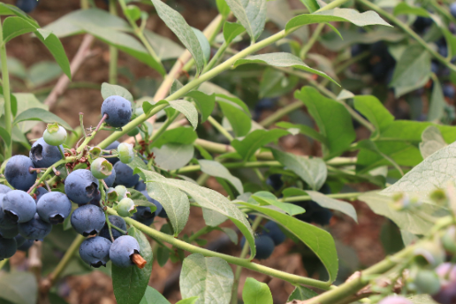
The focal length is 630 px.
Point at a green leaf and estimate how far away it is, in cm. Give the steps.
Position in the image: (206, 201)
Endpoints: (140, 169), (252, 231)
Apparent size = √((252 − 140)² + (231 − 169)²) = 128 px
Real size ≈ 5.9 cm
Distance = focal length × real size / apparent size = 630 × 5.9 / 128 = 29.0 cm
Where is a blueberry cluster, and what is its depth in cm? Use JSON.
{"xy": [55, 207], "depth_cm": 29.4}
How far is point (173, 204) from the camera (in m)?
0.30
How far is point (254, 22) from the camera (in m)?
0.36
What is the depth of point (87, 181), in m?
0.29
